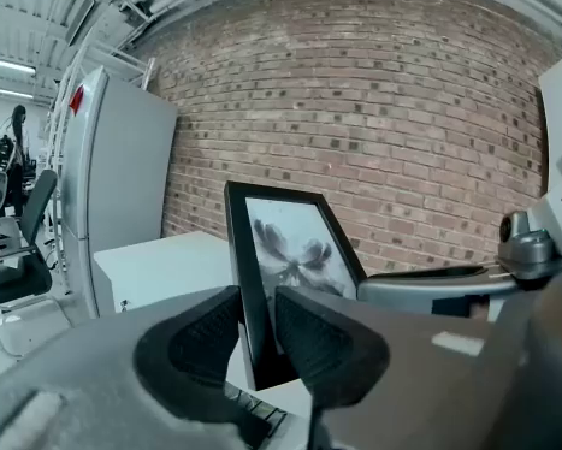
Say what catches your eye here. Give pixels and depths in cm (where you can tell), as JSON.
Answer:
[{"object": "red sticker", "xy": [75, 99]}, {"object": "grey cabinet", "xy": [119, 185], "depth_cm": 70.6}]

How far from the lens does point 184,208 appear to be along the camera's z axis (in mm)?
1053

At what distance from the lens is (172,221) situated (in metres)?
1.107

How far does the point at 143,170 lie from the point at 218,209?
0.497 m

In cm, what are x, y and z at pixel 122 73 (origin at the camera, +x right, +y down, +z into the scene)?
(-128.9, -122.5, 83.6)

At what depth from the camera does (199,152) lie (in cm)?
95.7

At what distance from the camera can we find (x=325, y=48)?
644 millimetres

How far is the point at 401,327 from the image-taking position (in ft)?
0.185

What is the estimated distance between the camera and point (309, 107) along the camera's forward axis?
2.397 ft

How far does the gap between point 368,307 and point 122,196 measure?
110.8cm

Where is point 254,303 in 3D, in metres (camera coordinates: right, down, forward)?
(-0.015, 0.049, 0.110)

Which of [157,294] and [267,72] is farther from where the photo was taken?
[267,72]

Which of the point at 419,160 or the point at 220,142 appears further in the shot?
the point at 220,142

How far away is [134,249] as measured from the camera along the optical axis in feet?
1.932

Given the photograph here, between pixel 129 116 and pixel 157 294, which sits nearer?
pixel 157 294

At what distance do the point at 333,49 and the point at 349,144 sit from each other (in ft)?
1.640

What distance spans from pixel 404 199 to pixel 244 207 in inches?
30.40

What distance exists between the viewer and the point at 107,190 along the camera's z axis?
65.1cm
